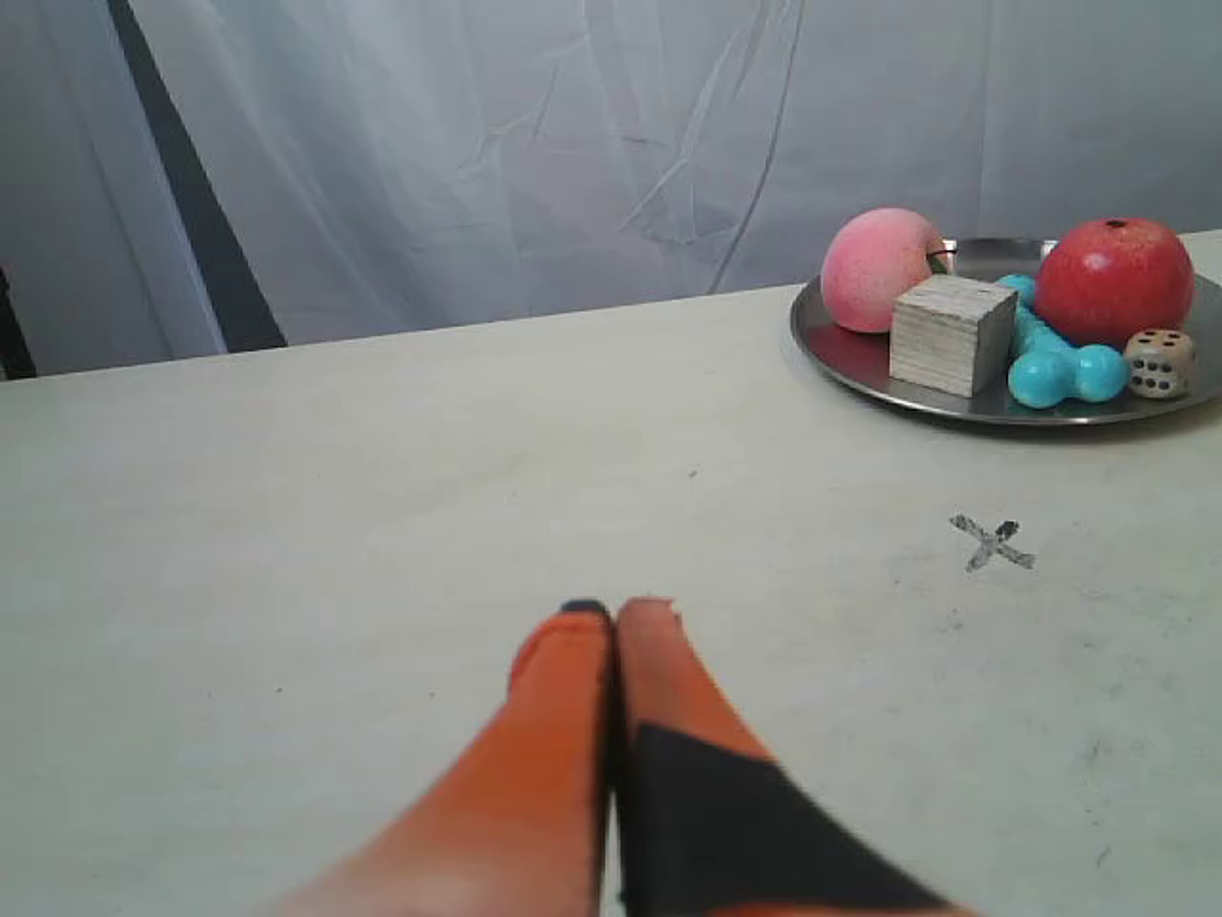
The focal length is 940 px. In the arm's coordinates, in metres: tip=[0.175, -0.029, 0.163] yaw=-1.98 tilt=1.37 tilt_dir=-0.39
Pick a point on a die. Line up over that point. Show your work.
Die: at (1159, 354)
Spot straight below the gripper: below the picture
Gap right in the picture: about 0.257 m
Gap up in the picture: about 0.327 m
Picture right, in the arm's axes = (cos(yaw), sin(yaw)) = (cos(-1.98), sin(-1.98)) = (-0.398, -0.917)
Picture up, in the arm's axes = (-sin(yaw), cos(yaw)) = (0.917, -0.398)
Move = gap right * picture right + gap up * picture up = 0.257 * (-0.398, -0.917) + 0.327 * (0.917, -0.398) = (0.198, -0.366) m
Goal = tip + move = (0.175, -0.029) + (0.198, -0.366) = (0.373, -0.395) m
Length of the move = sqrt(0.198^2 + (-0.366)^2) = 0.416 m
Lined up before moving (within 0.02 m)? 0.416 >= 0.02, so no
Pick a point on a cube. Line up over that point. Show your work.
Cube: at (951, 329)
Spot straight below the gripper: below the picture
Gap right in the picture: about 0.166 m
Gap up in the picture: about 0.360 m
Picture right, in the arm's axes = (cos(yaw), sin(yaw)) = (cos(-1.98), sin(-1.98)) = (-0.398, -0.917)
Picture up, in the arm's axes = (-sin(yaw), cos(yaw)) = (0.917, -0.398)
Move = gap right * picture right + gap up * picture up = 0.166 * (-0.398, -0.917) + 0.360 * (0.917, -0.398) = (0.264, -0.296) m
Goal = tip + move = (0.175, -0.029) + (0.264, -0.296) = (0.439, -0.325) m
Length of the move = sqrt(0.264^2 + (-0.296)^2) = 0.397 m
Lined up before moving (within 0.02 m)? 0.397 >= 0.02, so no
